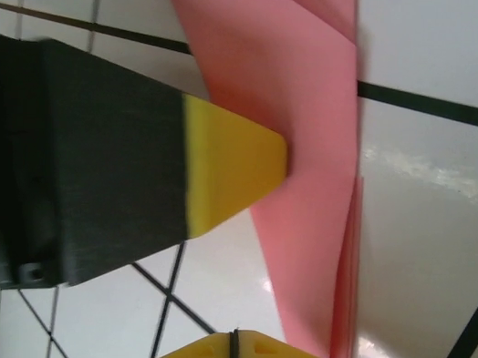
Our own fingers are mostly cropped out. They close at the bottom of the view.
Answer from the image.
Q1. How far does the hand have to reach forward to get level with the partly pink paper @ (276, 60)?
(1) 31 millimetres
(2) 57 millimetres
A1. 2

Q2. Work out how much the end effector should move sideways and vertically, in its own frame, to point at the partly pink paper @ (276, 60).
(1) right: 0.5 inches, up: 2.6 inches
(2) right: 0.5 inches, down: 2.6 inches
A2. 1

